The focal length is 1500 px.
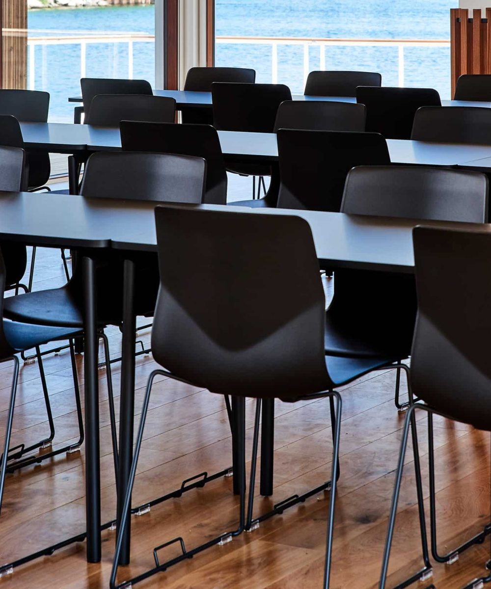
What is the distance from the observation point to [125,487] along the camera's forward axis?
3.74 meters

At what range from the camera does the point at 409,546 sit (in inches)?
154

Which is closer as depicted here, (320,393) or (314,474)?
(320,393)

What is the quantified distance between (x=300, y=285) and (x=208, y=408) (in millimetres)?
2344

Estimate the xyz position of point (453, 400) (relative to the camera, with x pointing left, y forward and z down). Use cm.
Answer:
(-43, 309, 22)

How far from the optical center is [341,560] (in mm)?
3812

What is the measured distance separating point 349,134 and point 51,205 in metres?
1.44

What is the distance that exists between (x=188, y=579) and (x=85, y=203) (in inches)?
53.3

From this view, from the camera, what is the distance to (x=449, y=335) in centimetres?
304

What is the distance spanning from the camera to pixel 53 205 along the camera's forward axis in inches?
178

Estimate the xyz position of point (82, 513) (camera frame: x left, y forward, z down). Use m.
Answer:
(0.46, 4.25, 0.62)

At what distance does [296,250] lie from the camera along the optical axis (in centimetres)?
319

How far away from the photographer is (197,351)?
3464 mm

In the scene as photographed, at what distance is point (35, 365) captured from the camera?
6.30 meters

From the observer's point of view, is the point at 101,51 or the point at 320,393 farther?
the point at 101,51

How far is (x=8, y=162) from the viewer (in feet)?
17.1

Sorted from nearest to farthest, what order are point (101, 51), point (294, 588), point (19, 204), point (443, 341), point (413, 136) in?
point (443, 341), point (294, 588), point (19, 204), point (413, 136), point (101, 51)

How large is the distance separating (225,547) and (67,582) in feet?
1.54

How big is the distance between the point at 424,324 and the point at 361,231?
2.54ft

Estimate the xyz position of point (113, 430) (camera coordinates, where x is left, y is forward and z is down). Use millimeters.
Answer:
(369, 4203, 381)

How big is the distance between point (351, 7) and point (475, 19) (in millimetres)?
38197

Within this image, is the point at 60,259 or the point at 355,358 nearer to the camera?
the point at 355,358

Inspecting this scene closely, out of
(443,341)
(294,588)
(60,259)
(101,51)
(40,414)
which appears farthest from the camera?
(101,51)
